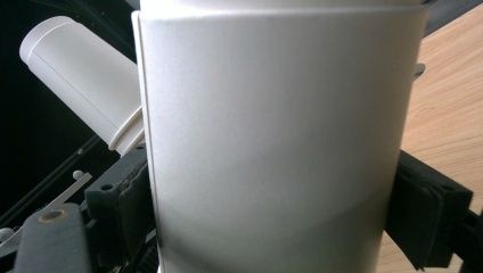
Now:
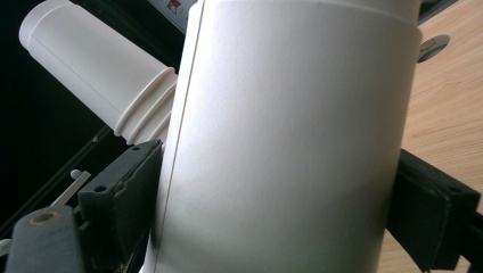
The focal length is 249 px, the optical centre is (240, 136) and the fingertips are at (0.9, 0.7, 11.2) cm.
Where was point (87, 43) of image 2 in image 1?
[86, 60]
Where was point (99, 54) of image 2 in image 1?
[98, 70]
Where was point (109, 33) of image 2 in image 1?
[108, 50]
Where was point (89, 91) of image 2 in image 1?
[86, 106]
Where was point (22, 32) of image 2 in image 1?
[22, 49]
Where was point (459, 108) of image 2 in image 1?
[435, 131]
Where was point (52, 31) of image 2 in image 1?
[53, 47]
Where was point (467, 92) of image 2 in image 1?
[442, 116]
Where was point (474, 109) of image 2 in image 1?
[448, 132]
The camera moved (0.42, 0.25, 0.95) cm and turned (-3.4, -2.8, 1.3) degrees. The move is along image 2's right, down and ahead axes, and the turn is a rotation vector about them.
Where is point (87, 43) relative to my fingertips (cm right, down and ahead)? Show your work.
In image 1: (86, 60)
Lens distortion: small
With the camera's turn undone = (86, 60) rotated by (3.4, 2.8, -1.3) degrees = (98, 49)
Disparity in x = 98 - 87 = 11 px
Pixels from centre = 98 - 240 = -142 px
Depth = (focal length * move right - pixels from centre * move ahead) / disparity = (249 * 0.42 - (-142) * 0.95) / 11 = (104.58 - (-134.9)) / 11 = 239.48 / 11 = 21.8 cm
Right of the camera ~ -13.6 cm
Down from the camera ~ -8.2 cm
From the fingertips = (right, down, depth) - fingertips = (-13.6, -8.2, 21.8) - (0.9, 0.7, 11.2) = (-14.5, -8.9, 10.6) cm
If I closed now, would that point be between the fingertips? no
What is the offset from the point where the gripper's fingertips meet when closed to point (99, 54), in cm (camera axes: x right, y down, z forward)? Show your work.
In image 1: (98, 70)
Lens distortion: small
With the camera's turn undone = (98, 70) rotated by (3.4, 2.8, -1.3) degrees = (110, 59)
Disparity in x = 110 - 99 = 11 px
Pixels from centre = 110 - 240 = -130 px
Depth = (focal length * move right - pixels from centre * move ahead) / disparity = (249 * 0.42 - (-130) * 0.95) / 11 = (104.58 - (-123.5)) / 11 = 228.08 / 11 = 20.7 cm
Right of the camera ~ -11.8 cm
Down from the camera ~ -7.0 cm
From the fingertips = (right, down, depth) - fingertips = (-11.8, -7.0, 20.7) - (0.9, 0.7, 11.2) = (-12.7, -7.7, 9.5) cm
If I closed now, would that point be between the fingertips? no
